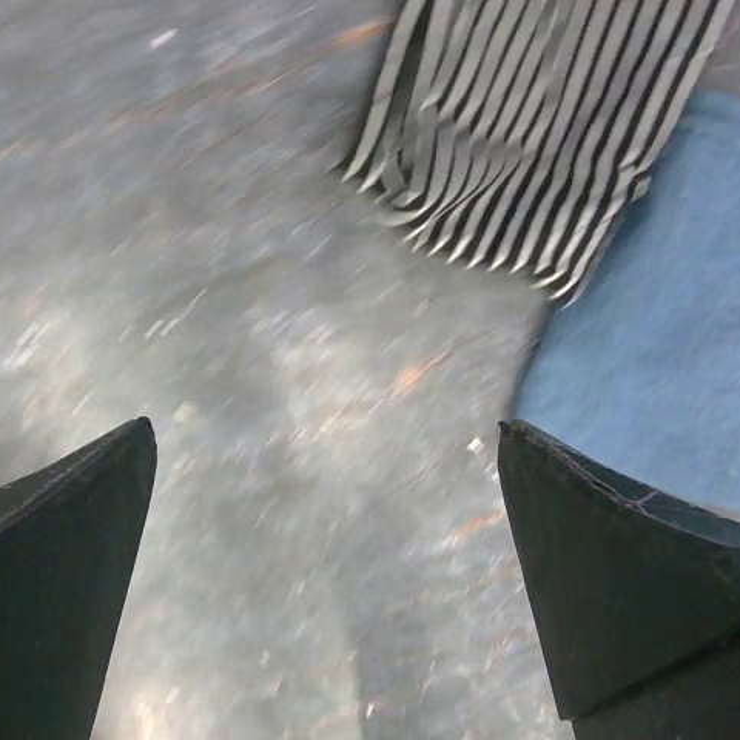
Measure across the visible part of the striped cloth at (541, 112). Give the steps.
Actual size ≈ 13.0 cm
Edges: (385, 55), (656, 155)
Apparent size = √((656 − 385)² + (155 − 55)²) = 289 px
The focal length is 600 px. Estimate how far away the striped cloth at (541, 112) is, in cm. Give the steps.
Depth = focal length × actual size ÷ apparent size = 600 × 13.0 ÷ 289 = 27.0 cm
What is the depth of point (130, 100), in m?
0.273
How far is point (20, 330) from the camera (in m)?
0.293
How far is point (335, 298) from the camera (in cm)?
30.8
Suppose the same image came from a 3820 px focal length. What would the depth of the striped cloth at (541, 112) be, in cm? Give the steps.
Depth = focal length × actual size ÷ apparent size = 3820 × 13.0 ÷ 289 = 171.8 cm
